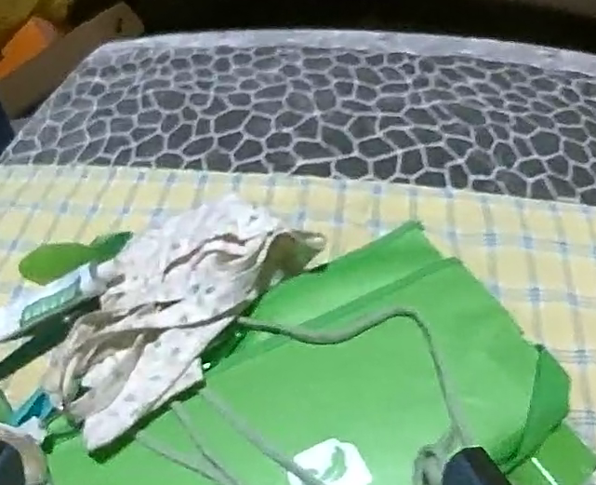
Is pixel (456, 226) or pixel (89, 140) the nearer one?
Pixel (456, 226) is nearer.

Estimate the distance from the camera to pixel (264, 361).
31.5 cm from the camera.

checking depth order, pixel (319, 292) or pixel (567, 36) nearer the camera?
Pixel (319, 292) is in front.

Give me the depth of pixel (392, 37).
The depth is 64.2 cm.

